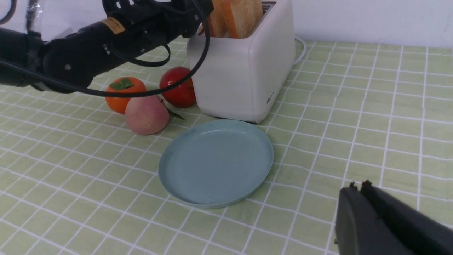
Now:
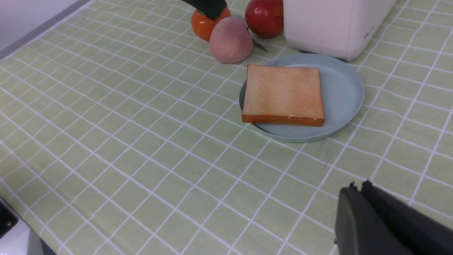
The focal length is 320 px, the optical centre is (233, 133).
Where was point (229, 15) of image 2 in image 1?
[144, 87]
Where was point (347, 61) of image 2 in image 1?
[256, 123]
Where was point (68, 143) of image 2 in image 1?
out of view
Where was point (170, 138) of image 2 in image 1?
[86, 222]
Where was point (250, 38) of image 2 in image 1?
[165, 109]
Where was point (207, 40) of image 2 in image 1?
[123, 114]
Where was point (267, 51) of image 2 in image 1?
[184, 119]
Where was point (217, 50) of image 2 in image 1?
[133, 123]
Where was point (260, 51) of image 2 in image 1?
[178, 120]
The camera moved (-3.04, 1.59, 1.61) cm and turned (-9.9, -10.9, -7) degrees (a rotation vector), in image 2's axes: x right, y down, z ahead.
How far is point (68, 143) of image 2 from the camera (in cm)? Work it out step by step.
In image 1: out of view, so can't triangulate
Depth ≈ 55.7 cm
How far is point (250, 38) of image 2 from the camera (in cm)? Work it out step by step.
In image 1: (165, 109)
Lens distortion: small
With the camera's turn undone = (165, 109) rotated by (9.9, 10.9, 7) degrees = (233, 49)
Parallax in x = 233 - 250 = -17 px
Pixels from centre = 233 - 233 = 0 px
Depth = (focal length × move right - pixels from centre × move ahead) / parallax = (320 × (-3.04) - 0 × 1.61) / (-17) = (-972.8 - 0) / (-17) = -972.8 / (-17) = 57.2 cm
